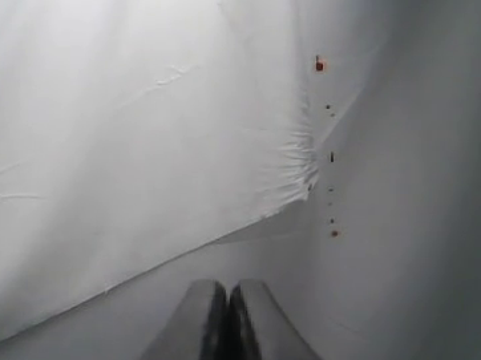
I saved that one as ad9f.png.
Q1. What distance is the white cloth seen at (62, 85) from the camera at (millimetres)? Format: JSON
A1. {"value_mm": 904}

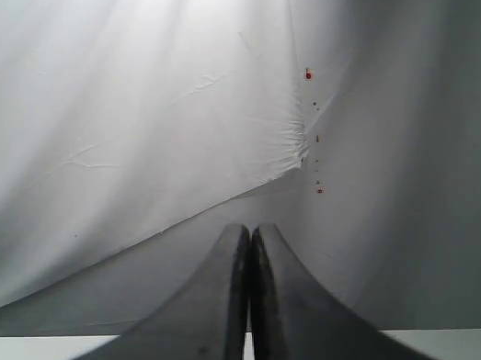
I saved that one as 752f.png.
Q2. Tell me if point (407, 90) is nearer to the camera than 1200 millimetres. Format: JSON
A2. {"value": true}

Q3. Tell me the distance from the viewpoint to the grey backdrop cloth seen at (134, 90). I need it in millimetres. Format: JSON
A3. {"value_mm": 904}

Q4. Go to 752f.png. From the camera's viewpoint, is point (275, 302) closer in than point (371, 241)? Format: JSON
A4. {"value": true}

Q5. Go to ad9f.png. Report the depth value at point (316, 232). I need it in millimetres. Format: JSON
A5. {"value_mm": 981}

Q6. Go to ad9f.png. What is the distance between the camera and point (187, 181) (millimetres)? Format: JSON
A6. {"value_mm": 943}

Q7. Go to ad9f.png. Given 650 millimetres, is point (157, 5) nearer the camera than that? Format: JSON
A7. {"value": false}

